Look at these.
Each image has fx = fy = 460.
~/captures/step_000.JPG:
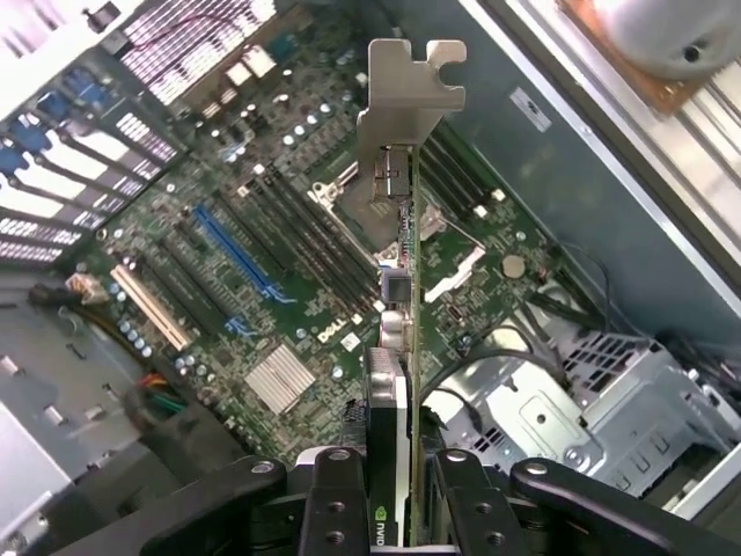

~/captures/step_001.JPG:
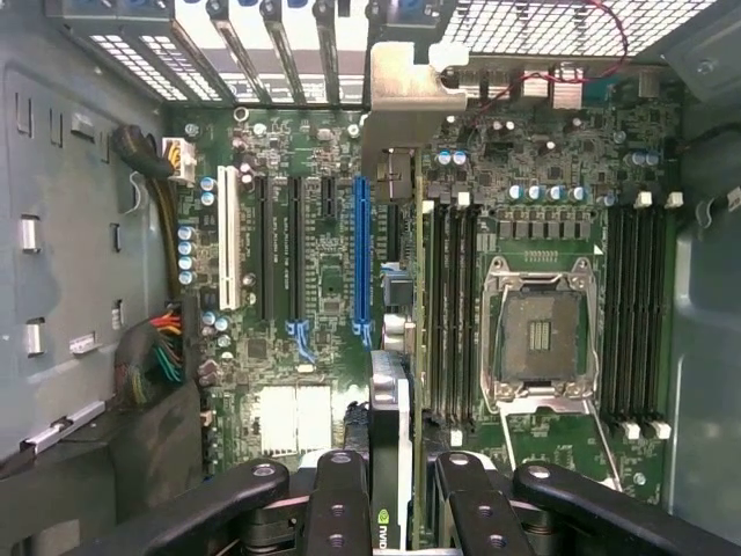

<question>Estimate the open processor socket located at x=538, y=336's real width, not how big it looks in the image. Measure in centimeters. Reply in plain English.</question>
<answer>The estimated width of the open processor socket located at x=538, y=336 is 7.6cm.</answer>
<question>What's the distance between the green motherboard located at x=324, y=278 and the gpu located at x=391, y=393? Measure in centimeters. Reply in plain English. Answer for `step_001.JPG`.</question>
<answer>The vector from the green motherboard located at x=324, y=278 to the gpu located at x=391, y=393 has a length of 16.5cm.</answer>
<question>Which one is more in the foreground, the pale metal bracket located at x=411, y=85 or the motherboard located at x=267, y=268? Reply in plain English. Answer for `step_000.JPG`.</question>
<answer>Of the pale metal bracket located at x=411, y=85 and the motherboard located at x=267, y=268, nearest the camera position is the pale metal bracket.</answer>
